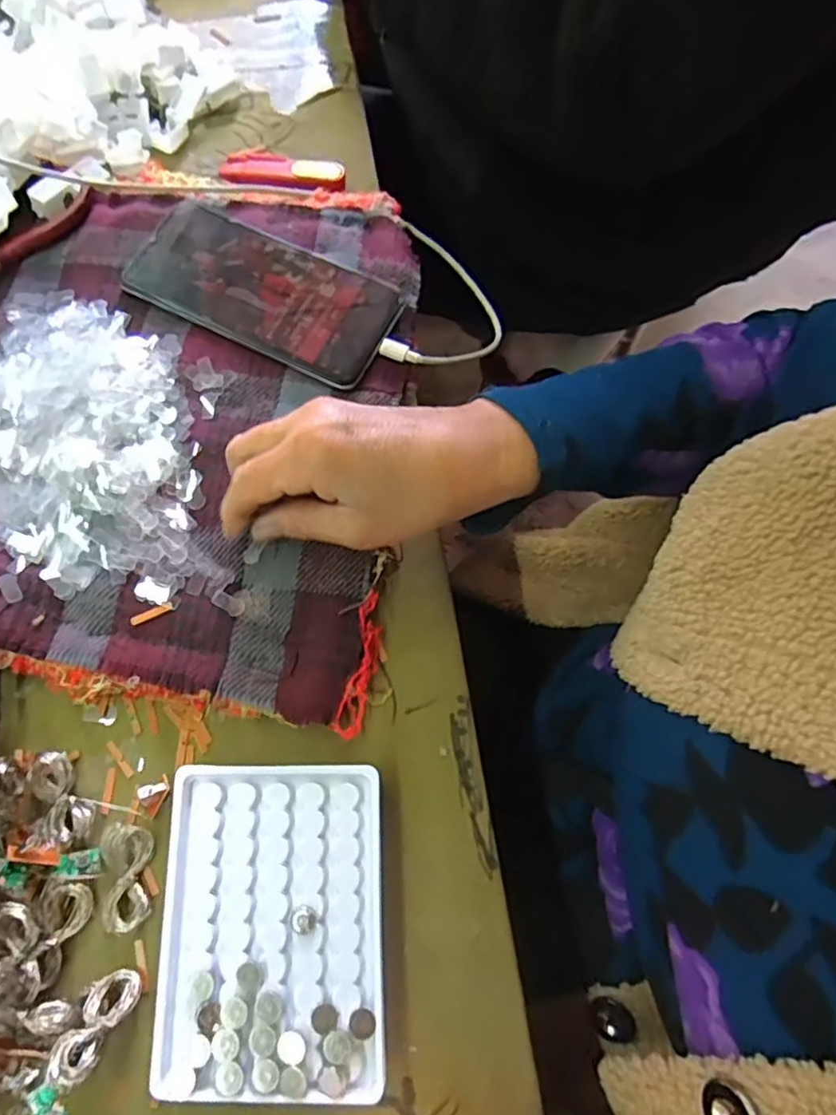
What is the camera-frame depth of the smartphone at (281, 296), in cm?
38.3
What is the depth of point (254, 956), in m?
0.272
